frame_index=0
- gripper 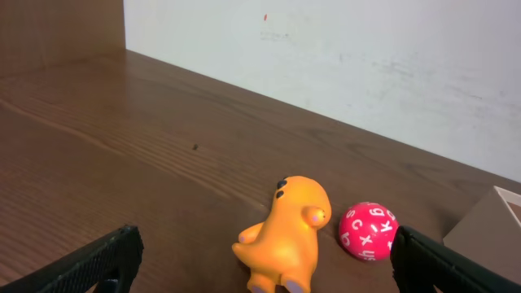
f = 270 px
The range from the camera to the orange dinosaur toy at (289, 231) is 23.3 centimetres.
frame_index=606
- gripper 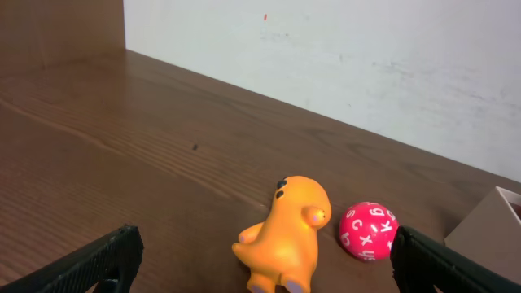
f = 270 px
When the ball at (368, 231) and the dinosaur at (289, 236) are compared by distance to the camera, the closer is the dinosaur.
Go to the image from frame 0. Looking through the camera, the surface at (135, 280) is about 23.2 centimetres away.
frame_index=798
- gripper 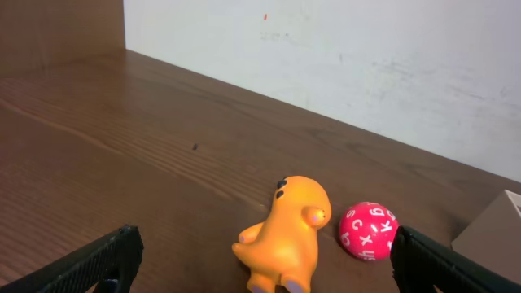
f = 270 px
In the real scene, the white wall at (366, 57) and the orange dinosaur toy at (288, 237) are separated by 43.4 centimetres, point to point.
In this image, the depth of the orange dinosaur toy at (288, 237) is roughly 22.9 centimetres.
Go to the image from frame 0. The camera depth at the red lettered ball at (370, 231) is 28.0 centimetres.
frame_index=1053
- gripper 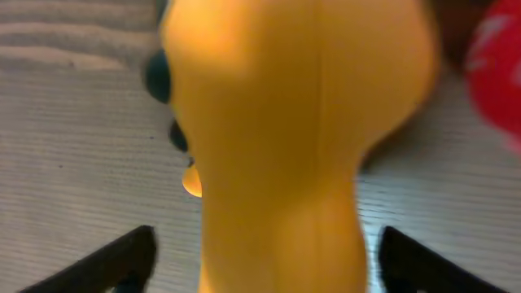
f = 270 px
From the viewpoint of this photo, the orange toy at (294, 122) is 5.8 centimetres away.
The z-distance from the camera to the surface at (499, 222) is 11.1 centimetres.
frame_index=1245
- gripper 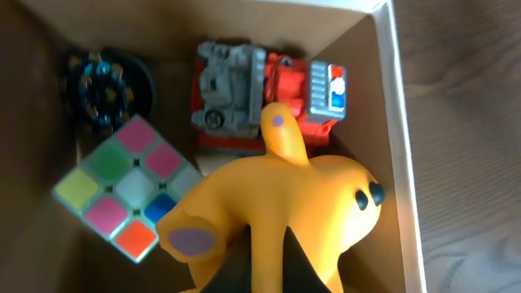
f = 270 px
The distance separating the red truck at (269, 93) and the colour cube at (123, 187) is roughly 9.4 centimetres.
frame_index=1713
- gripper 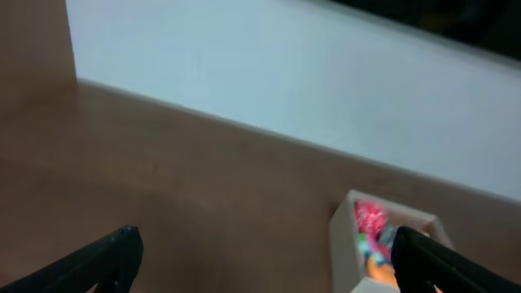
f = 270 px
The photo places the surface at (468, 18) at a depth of 58.7 centimetres.
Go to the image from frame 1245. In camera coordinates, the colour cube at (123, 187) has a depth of 13.5 centimetres.
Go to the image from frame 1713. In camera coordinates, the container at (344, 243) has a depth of 46.4 centimetres.
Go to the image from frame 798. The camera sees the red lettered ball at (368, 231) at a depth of 27.9 centimetres.
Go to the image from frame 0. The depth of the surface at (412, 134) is 57.1 centimetres.
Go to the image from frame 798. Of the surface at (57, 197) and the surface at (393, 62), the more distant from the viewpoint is the surface at (393, 62).
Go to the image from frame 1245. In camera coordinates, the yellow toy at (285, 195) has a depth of 9.3 centimetres.
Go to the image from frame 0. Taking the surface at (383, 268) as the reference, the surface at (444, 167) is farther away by 23.3 centimetres.
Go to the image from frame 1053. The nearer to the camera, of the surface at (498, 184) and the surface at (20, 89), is the surface at (498, 184).
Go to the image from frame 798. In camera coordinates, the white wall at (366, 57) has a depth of 52.6 centimetres.
